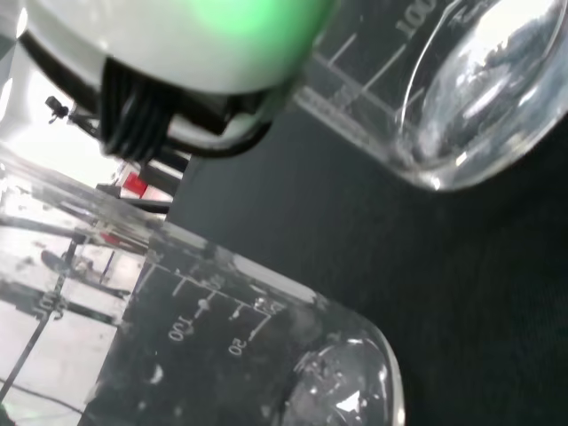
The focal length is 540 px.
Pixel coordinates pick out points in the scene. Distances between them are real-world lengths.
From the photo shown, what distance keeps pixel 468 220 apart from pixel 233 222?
0.709 feet

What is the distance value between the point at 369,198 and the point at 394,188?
0.043ft

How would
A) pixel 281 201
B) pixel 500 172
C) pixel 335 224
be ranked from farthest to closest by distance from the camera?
pixel 281 201
pixel 335 224
pixel 500 172

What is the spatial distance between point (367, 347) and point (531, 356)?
3.8 cm

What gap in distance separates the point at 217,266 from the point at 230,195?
0.260 meters

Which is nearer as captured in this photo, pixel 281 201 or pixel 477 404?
pixel 477 404

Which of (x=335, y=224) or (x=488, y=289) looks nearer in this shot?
(x=488, y=289)

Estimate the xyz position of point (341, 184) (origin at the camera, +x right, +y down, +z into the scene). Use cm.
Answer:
(2.1, -1.1, 20.6)

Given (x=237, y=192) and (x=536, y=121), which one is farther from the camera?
(x=237, y=192)

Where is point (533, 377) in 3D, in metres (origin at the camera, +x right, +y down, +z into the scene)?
(0.041, 0.027, 0.091)

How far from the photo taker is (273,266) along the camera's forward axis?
229 mm

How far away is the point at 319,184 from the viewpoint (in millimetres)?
228

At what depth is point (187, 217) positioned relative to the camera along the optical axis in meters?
0.492

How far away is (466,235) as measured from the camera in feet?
0.408

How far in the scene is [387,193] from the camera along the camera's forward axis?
0.555ft

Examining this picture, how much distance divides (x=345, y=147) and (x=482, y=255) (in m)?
0.112

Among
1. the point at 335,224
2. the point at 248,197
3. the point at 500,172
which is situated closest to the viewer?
the point at 500,172

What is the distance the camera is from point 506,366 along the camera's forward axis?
97mm

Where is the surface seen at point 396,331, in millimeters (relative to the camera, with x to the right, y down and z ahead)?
(26, 28, 131)

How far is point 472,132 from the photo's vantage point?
0.121 m

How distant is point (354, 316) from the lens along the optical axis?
0.420 feet

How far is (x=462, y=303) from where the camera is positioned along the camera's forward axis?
0.115 meters
